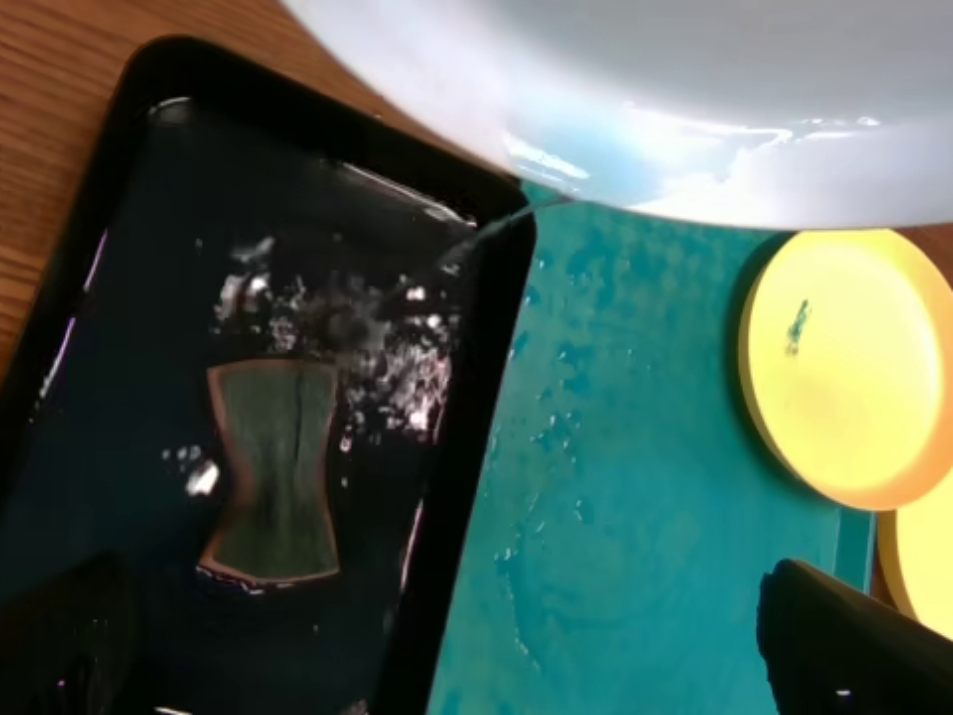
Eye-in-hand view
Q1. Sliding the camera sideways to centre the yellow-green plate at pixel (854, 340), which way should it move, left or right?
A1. right

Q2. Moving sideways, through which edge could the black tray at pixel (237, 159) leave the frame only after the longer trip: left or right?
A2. right

